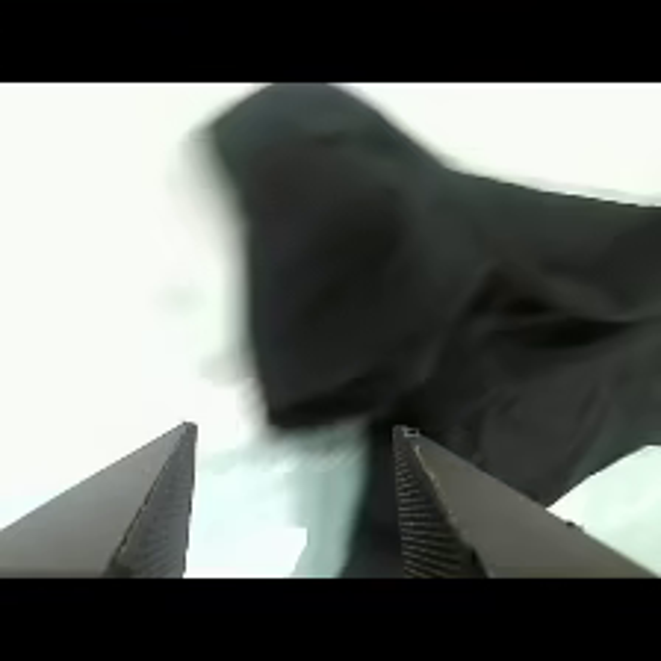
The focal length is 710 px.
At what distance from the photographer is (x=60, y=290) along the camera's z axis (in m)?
0.263

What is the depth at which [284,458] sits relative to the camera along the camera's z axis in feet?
1.159

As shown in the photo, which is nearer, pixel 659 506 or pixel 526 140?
pixel 526 140

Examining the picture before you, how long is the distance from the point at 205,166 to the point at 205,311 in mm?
61

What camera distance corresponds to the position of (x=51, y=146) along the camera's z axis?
25.0 cm

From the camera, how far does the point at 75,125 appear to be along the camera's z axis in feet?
0.833

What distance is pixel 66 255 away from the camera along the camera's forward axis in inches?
10.29

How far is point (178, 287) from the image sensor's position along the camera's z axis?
297mm

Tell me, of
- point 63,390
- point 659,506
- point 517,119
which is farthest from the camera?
point 659,506

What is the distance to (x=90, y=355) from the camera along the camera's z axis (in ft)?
0.913

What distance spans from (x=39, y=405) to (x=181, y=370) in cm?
6.2

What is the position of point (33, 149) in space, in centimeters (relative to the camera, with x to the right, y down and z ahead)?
(-9.5, -6.7, 24.6)

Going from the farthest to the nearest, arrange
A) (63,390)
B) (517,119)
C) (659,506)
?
1. (659,506)
2. (517,119)
3. (63,390)

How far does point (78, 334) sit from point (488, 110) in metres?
0.252

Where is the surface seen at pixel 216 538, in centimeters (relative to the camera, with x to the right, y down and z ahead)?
(-4.4, 9.4, 34.0)

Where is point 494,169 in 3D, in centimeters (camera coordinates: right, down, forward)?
(10.5, -9.8, 40.1)

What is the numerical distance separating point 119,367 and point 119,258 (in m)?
0.045

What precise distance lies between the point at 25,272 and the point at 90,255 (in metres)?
0.025

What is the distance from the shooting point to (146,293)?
28.8 centimetres

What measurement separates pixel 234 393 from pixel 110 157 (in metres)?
0.118

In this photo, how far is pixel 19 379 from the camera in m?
0.261

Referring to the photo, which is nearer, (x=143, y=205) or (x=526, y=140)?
(x=143, y=205)

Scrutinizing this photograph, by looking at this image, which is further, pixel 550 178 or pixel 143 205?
pixel 550 178
